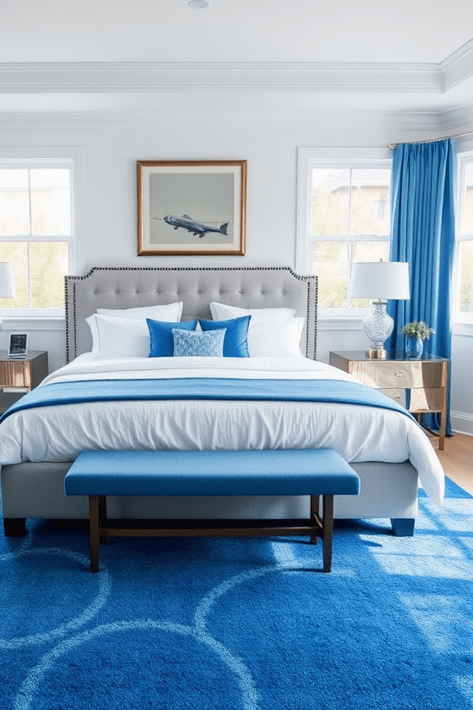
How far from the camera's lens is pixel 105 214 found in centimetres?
554

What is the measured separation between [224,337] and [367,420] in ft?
5.37

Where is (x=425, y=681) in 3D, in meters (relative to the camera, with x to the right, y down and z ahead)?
(0.58, 1.01, 2.15)

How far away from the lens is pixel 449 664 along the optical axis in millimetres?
2249

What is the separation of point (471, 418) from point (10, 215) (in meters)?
4.13

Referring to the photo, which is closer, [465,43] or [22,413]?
[22,413]

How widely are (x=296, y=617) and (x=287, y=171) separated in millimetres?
4004

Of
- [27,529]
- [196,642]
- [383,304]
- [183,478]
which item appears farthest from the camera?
[383,304]

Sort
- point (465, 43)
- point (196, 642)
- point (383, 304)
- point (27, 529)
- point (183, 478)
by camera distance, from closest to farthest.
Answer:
point (196, 642)
point (183, 478)
point (27, 529)
point (465, 43)
point (383, 304)

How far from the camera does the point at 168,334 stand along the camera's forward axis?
467 centimetres

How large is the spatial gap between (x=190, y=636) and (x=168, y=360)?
6.62 ft

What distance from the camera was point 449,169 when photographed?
559 centimetres

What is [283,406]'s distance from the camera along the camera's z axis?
3.24m

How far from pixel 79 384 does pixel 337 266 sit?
3.08 meters

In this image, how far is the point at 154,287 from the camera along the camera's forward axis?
552cm

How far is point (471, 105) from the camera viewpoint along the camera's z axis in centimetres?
548

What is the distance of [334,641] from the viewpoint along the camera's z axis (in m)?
2.36

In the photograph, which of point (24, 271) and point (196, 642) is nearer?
point (196, 642)

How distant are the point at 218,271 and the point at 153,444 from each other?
2636 millimetres

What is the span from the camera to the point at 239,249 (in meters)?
5.64

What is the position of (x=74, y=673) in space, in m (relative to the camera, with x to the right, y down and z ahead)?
(-0.51, 1.00, 2.10)

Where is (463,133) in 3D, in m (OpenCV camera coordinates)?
(1.77, -1.73, 5.59)

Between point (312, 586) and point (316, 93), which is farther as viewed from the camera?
point (316, 93)
